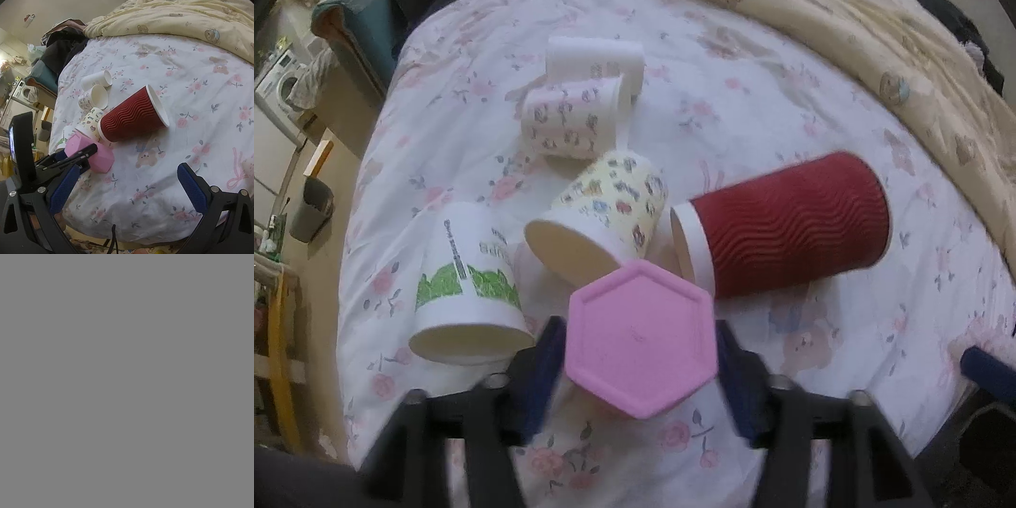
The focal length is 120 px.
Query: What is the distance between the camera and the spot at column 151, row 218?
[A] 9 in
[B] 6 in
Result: [B] 6 in
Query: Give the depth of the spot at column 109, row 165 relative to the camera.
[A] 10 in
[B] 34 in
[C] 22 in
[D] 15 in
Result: [A] 10 in
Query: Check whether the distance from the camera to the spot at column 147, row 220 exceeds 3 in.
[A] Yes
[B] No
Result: [A] Yes
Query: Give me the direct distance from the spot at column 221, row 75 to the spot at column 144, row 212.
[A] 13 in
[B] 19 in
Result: [A] 13 in
